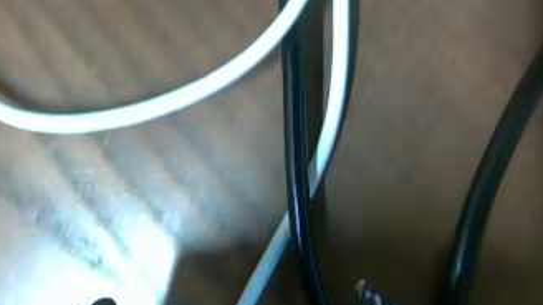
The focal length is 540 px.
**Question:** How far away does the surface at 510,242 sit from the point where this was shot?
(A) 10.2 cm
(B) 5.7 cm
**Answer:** (A) 10.2 cm

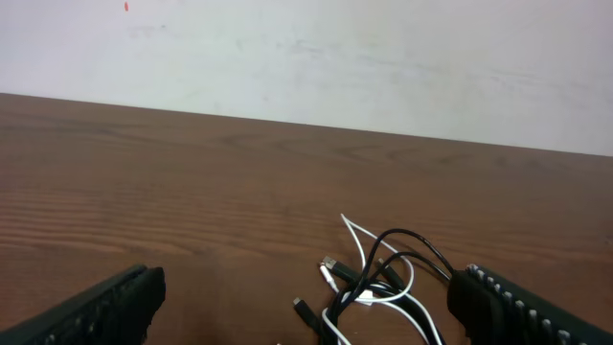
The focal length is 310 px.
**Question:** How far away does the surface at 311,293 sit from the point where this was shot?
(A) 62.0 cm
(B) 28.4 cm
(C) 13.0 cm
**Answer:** (B) 28.4 cm

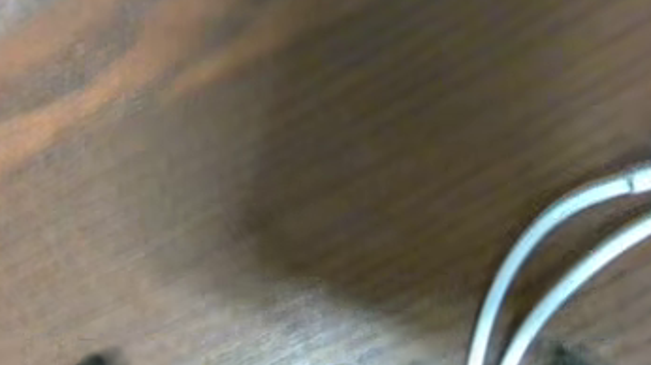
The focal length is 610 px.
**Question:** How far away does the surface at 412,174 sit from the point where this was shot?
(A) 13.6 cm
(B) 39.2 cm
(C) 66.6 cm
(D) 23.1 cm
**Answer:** (A) 13.6 cm

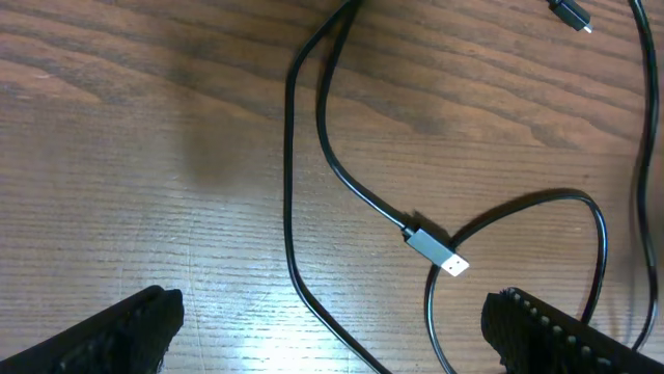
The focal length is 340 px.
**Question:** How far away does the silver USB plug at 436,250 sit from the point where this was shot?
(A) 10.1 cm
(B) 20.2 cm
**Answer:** (B) 20.2 cm

